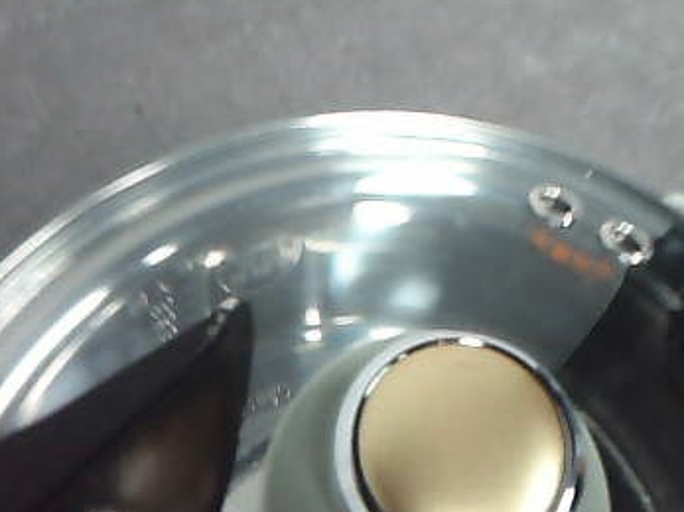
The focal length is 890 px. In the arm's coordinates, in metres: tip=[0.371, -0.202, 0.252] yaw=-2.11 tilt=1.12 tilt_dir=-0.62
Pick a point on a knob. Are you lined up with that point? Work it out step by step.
Knob: pixel (460, 449)
Where the gripper would land, going straight down: (428, 444)
Error right in the picture ~ 0.006 m
Error up in the picture ~ 0.000 m
Picture right, in the arm's axes = (cos(yaw), sin(yaw)) = (cos(-2.11), sin(-2.11)) = (-0.513, -0.858)
Picture up, in the arm's axes = (-sin(yaw), cos(yaw)) = (0.858, -0.513)
Move = error right * picture right + error up * picture up = 0.006 * (-0.513, -0.858) + 0.000 * (0.858, -0.513) = (-0.003, -0.005) m
New position = tip + move = (0.371, -0.202) + (-0.003, -0.005) = (0.368, -0.207) m
Distance to move = sqrt((-0.003)**2 + (-0.005)**2) = 0.006 m
Lined up (within 0.02 m)? 0.006 < 0.02, so yes
